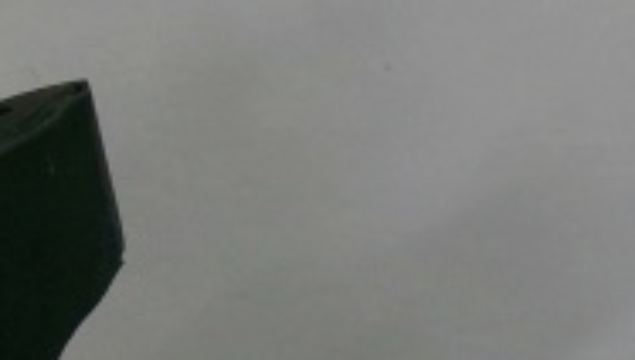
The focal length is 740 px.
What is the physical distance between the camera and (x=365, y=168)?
0.585ft

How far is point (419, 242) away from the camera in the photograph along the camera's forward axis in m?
0.169

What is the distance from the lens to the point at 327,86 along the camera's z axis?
0.190 metres

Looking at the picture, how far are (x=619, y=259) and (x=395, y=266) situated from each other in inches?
2.12

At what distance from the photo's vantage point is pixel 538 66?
0.194 meters

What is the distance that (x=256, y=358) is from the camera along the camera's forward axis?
0.157 meters

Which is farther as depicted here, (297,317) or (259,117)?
(259,117)

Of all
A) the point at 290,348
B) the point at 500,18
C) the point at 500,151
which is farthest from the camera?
the point at 500,18

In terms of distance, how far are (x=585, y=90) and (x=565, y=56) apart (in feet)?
0.039

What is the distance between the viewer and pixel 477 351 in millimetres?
156

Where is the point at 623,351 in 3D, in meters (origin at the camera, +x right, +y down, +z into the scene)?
(0.068, 0.038, 0.156)

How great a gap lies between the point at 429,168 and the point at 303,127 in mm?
32

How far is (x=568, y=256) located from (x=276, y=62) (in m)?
0.088

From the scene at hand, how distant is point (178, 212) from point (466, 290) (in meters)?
0.067

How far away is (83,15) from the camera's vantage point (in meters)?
0.200

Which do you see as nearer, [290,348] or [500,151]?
[290,348]

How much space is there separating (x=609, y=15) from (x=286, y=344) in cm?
13.1

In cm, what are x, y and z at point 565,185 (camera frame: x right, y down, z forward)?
(6.2, 0.1, 17.7)

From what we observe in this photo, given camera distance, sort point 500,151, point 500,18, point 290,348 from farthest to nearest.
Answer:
point 500,18
point 500,151
point 290,348

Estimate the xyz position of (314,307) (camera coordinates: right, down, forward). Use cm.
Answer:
(0.0, 2.8, 16.2)

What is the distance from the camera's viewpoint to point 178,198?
0.175 metres

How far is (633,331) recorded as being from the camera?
158mm
